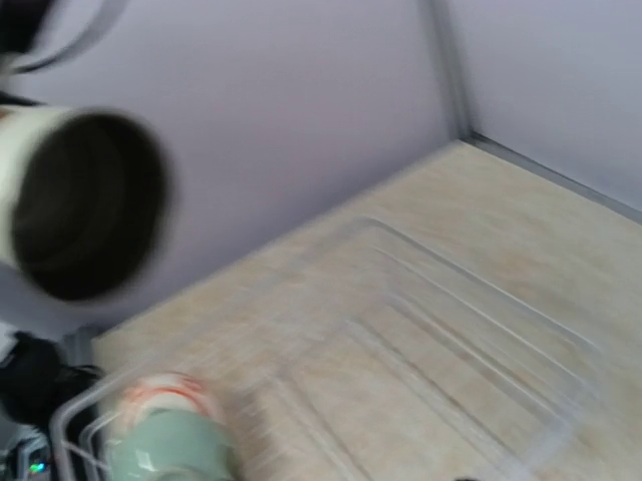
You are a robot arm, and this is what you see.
Estimate the distance that separates the spot at (216, 464) and the spot at (327, 277). Report lengths in centimetres. Answer in a sentence. -> A straight line from the spot at (216, 464) to the spot at (327, 277) would be 33.6 centimeters long.
Tell me how far into the scene the spot at (216, 464) sits, measured from the camera. Report lengths in centimetres. Answer in a sentence. -> From the lens, the spot at (216, 464) is about 41.0 centimeters away.
Of the spot at (487, 331) and the spot at (102, 79), which is a longer way from the camera? Answer in a sentence. -> Of the spot at (487, 331) and the spot at (102, 79), the one with the larger depth is the spot at (102, 79).
Next: the spot at (327, 277) or the spot at (556, 262), which is closer to the camera? Answer in a sentence. -> Of the spot at (327, 277) and the spot at (556, 262), nearest the camera position is the spot at (556, 262).
Tell me the distance from the camera to the spot at (339, 361). Report lengths in centimetres. Answer in a sentence. -> In this image, the depth of the spot at (339, 361) is roughly 57.2 centimeters.
How far is the spot at (132, 48) from me, looking through this camera? Report lengths in centimetres. Tell me briefly. -> The spot at (132, 48) sits 63.9 centimeters from the camera.
